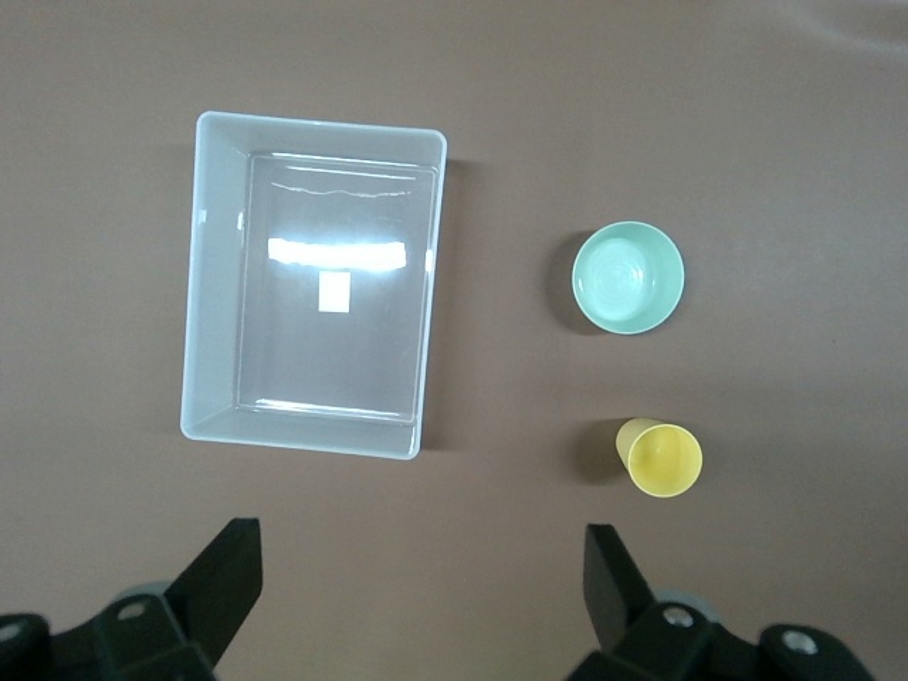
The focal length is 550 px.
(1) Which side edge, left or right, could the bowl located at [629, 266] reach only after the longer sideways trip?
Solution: left
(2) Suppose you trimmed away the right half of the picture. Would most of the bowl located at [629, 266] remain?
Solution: no
